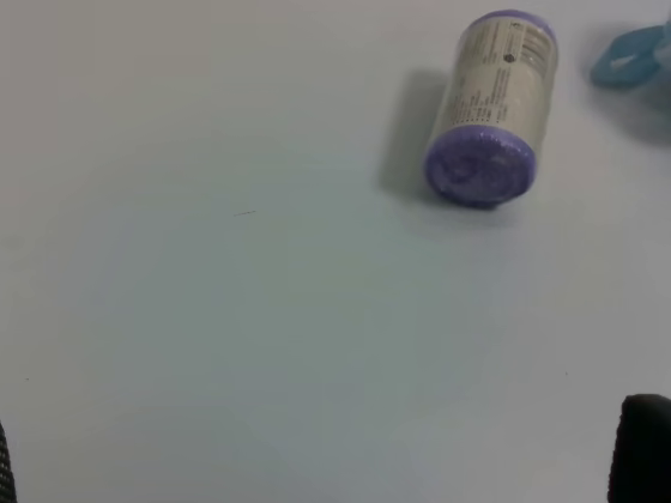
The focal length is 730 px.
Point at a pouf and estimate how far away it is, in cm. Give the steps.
Position in the image: (635, 54)
Edges: (626, 34), (637, 85)
Size in the image = sqrt((637 - 626)^2 + (85 - 34)^2) = 52 px
Real size ≈ 3.5 cm
Depth = focal length * real size / size in the image = 730 * 3.5 / 52 = 49.1 cm
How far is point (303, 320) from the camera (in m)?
0.416
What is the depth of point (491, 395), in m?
0.388
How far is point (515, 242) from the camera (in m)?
0.442
